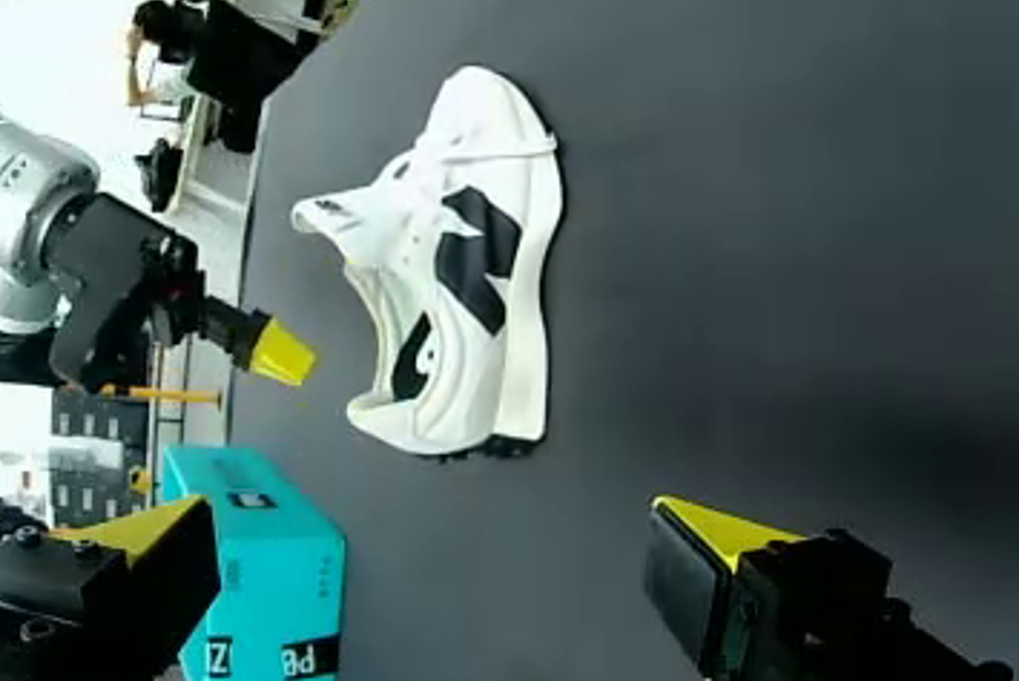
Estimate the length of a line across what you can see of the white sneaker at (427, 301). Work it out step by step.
Real span: about 23.6 cm
Endpoints: (427, 119), (427, 455)
Apparent span = 455 - 119 = 336 px
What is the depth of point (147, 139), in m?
3.077
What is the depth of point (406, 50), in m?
0.671
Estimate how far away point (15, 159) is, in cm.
32.0
